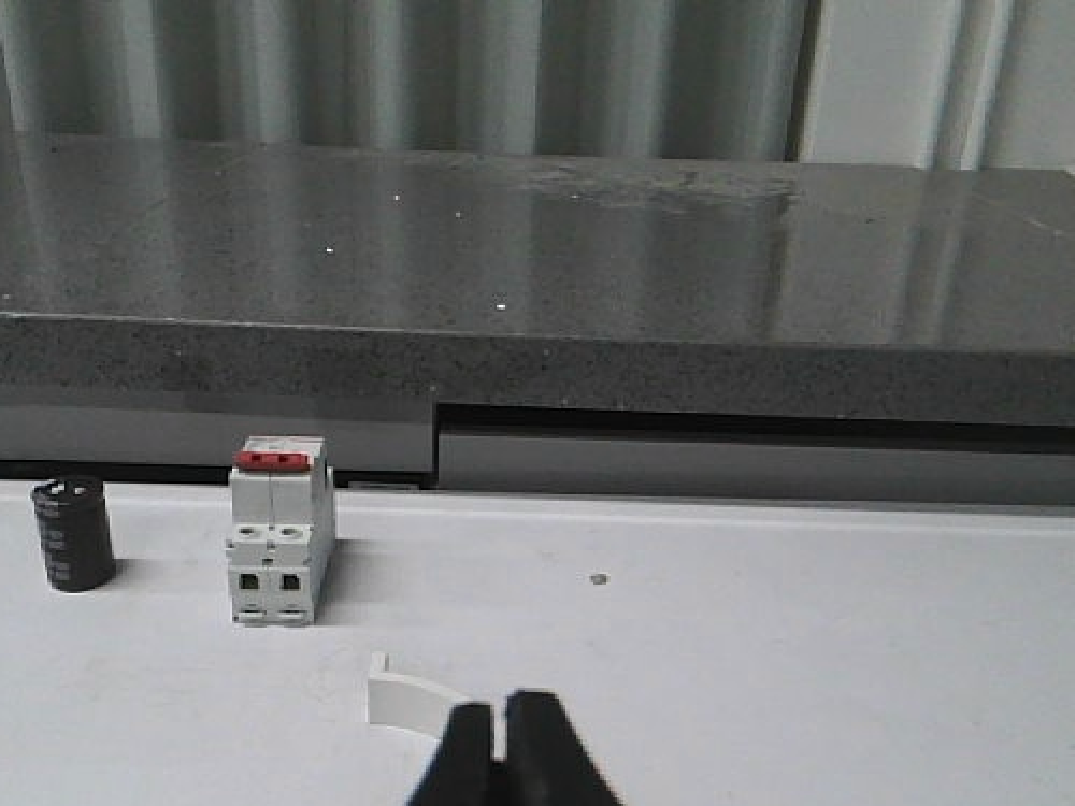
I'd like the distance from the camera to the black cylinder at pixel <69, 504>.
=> Approx. 47.1 cm
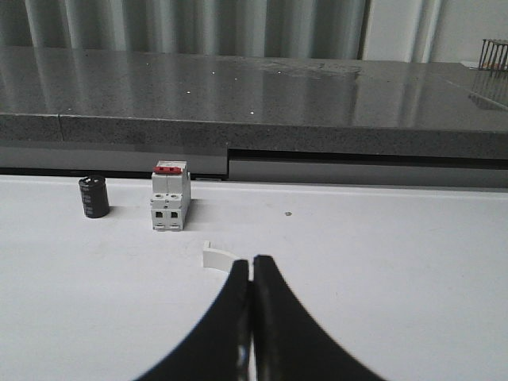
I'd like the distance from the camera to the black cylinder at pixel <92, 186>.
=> Approx. 47.0 cm
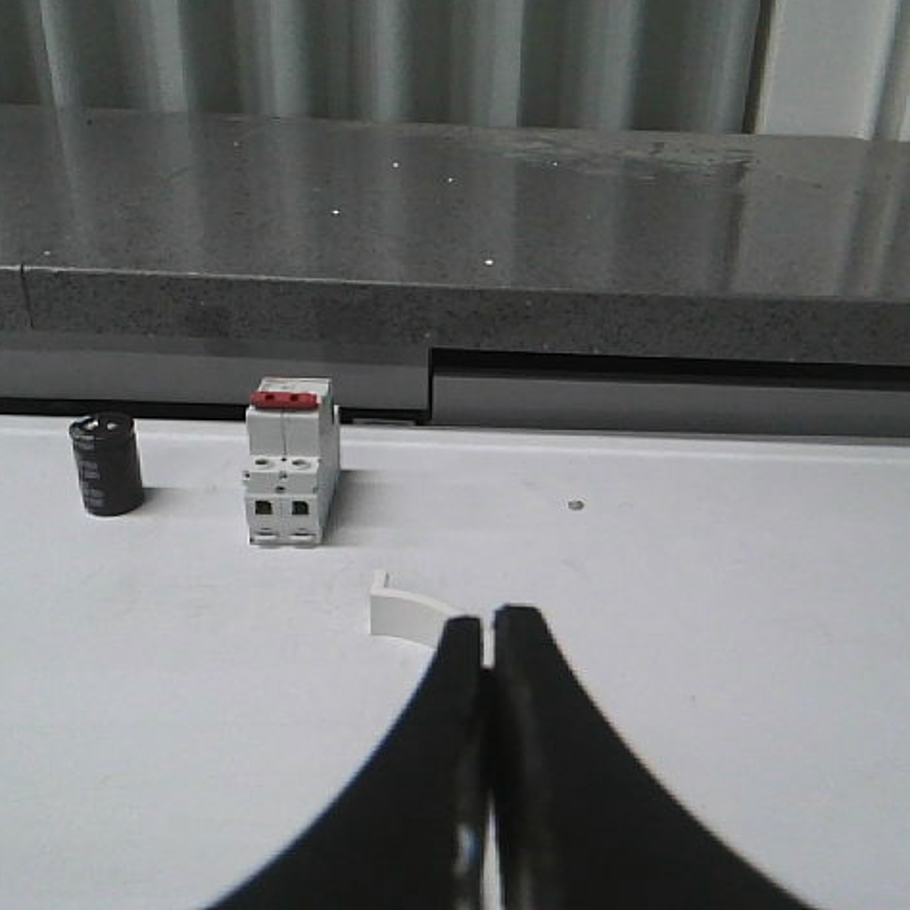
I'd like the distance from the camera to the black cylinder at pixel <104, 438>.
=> Approx. 47.1 cm
